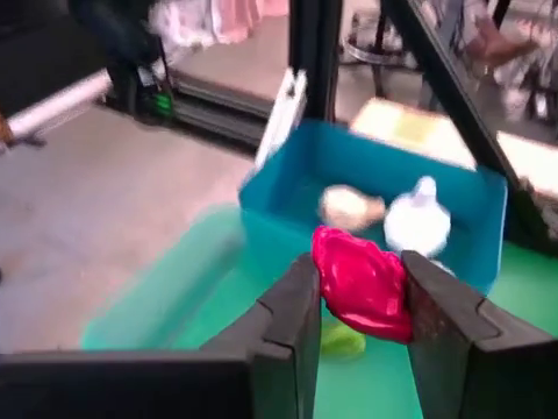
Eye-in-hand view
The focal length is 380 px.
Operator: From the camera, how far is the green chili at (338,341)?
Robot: It's about 9.6 inches away.
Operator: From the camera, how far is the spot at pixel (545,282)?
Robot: It's about 11.8 inches away.
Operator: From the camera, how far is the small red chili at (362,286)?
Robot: It's about 3.6 inches away.
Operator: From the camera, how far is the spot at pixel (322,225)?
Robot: It's about 13.1 inches away.
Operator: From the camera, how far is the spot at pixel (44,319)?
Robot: It's about 45.2 inches away.
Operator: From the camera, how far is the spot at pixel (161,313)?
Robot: It's about 9.7 inches away.
